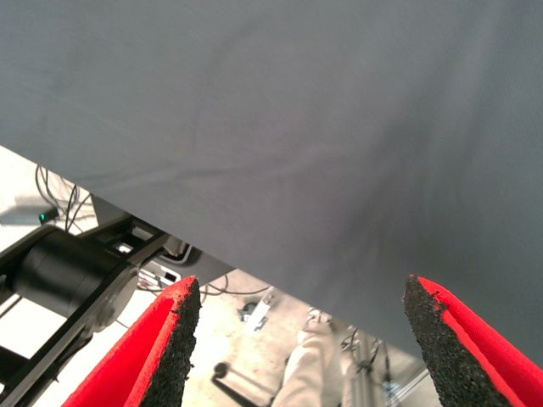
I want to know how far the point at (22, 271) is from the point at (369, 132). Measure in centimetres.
They're about 56.1 centimetres apart.

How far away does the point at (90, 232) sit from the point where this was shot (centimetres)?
About 64.9 centimetres from the camera.

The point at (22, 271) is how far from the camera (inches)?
Approximately 19.9 inches.

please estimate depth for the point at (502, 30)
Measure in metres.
0.182 metres.

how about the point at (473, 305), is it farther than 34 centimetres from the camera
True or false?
False.

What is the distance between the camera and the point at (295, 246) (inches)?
Close to 10.2 inches.

